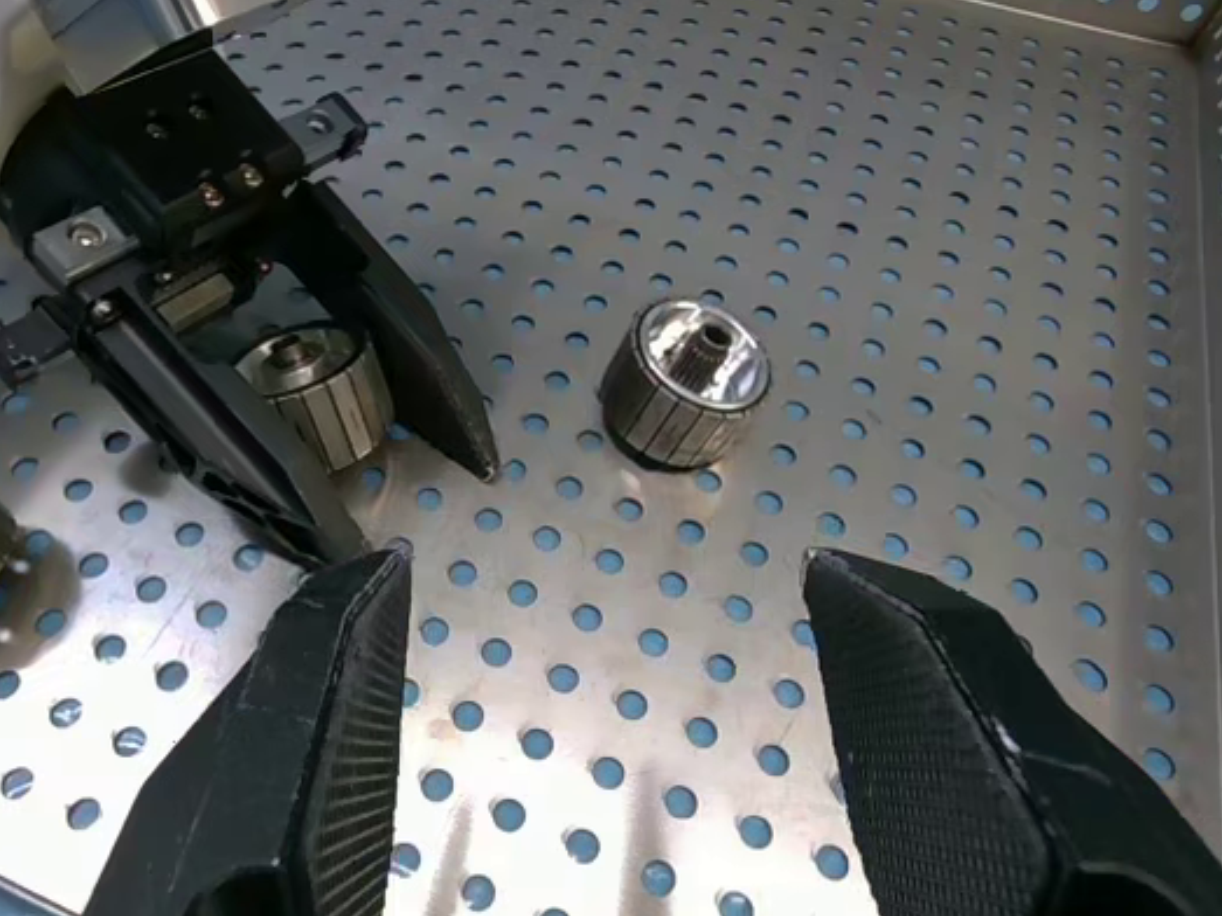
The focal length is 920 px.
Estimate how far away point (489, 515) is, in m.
0.223
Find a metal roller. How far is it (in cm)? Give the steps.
Pixel: (685, 382)
Endpoints: (638, 459), (726, 313)
Apparent size = √((726 − 638)² + (459 − 313)²) = 170 px
Real size ≈ 4.2 cm
Depth = focal length × real size ÷ apparent size = 920 × 4.2 ÷ 170 = 22.7 cm
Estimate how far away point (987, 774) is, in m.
0.066
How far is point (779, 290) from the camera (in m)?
0.271
